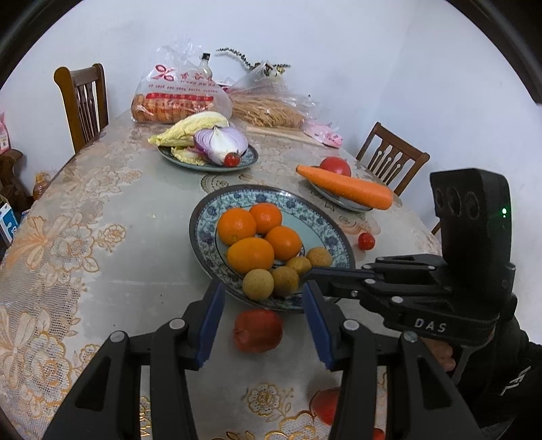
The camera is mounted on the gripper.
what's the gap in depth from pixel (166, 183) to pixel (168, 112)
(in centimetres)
Close to 14.5 cm.
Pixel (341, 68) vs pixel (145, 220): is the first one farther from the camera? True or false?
True
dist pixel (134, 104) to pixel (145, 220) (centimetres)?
They're about 39.6 cm apart.
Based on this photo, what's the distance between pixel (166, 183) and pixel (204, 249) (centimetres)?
Just about 13.5 cm.
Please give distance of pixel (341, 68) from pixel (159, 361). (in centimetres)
151.0 cm
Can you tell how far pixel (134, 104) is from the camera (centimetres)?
Roughly 36.7 cm.
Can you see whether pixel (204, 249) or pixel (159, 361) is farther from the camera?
Pixel (204, 249) lies farther out.
